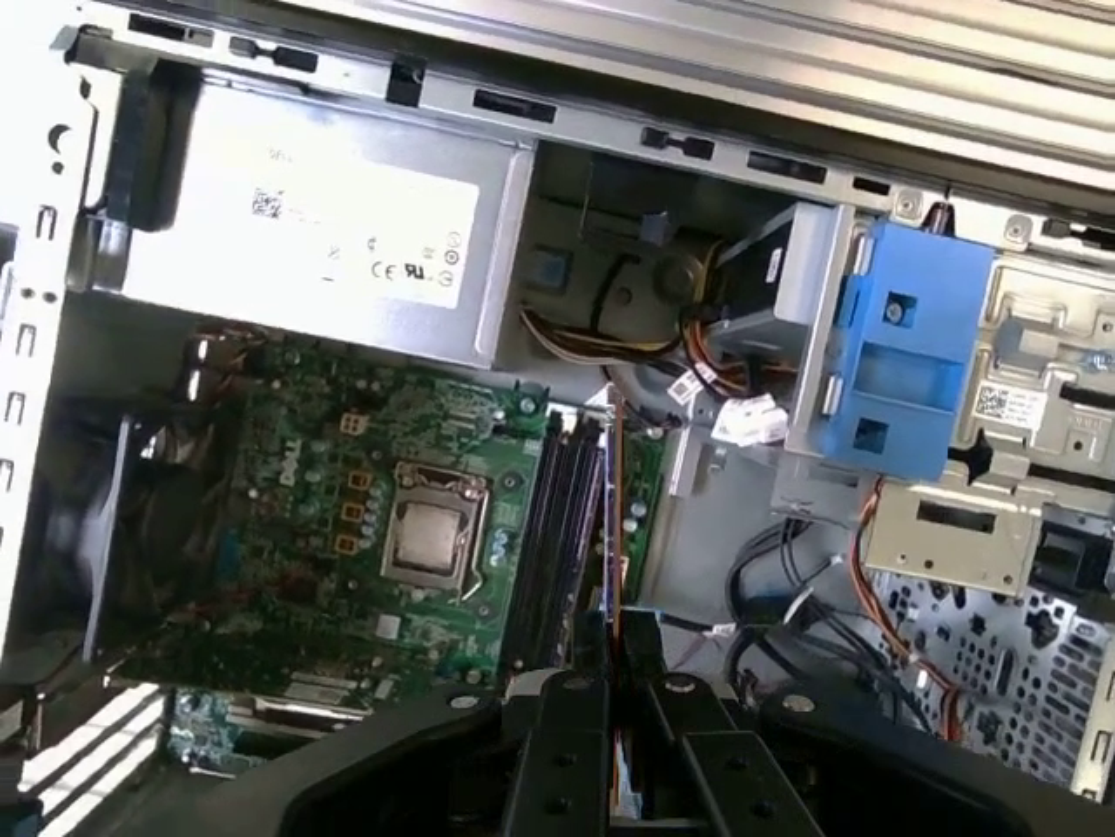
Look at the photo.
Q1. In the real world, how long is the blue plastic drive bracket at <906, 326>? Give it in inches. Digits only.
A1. 3.2

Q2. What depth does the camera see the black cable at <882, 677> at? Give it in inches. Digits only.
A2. 14.3

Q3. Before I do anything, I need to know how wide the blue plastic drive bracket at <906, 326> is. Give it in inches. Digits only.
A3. 1.8

